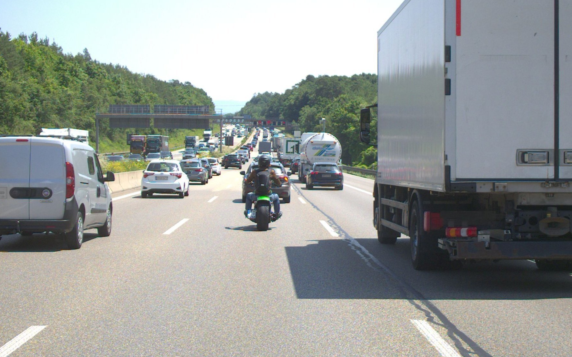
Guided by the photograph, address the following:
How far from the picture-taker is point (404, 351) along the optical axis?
352 inches

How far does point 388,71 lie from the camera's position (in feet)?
63.7

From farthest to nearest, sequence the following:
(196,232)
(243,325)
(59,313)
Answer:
(196,232)
(59,313)
(243,325)

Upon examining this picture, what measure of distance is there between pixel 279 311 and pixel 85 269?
4.72 m

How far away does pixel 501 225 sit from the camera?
1252 cm

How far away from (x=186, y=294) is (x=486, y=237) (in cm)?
341

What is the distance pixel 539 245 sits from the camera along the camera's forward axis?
42.5 feet

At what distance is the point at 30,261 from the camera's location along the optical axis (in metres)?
16.3

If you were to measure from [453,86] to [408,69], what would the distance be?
4.15 metres

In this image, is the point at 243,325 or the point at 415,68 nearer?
the point at 243,325

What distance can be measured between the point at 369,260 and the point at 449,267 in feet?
8.21

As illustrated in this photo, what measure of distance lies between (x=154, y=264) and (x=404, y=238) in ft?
17.9

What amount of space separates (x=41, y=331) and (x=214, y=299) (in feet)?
8.95

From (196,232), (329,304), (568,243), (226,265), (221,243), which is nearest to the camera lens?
(329,304)

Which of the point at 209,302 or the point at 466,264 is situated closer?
the point at 209,302

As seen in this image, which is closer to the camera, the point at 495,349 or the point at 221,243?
the point at 495,349

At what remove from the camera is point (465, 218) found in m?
14.2

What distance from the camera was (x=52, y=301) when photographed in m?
11.8

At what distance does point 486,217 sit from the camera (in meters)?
12.4

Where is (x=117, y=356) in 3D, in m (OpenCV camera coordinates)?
(-1.31, 1.37, 8.58)

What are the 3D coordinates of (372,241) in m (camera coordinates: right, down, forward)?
(1.65, 1.19, 21.05)

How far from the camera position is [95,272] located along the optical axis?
14.8m

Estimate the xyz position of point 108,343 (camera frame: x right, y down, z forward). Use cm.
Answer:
(-148, 137, 926)
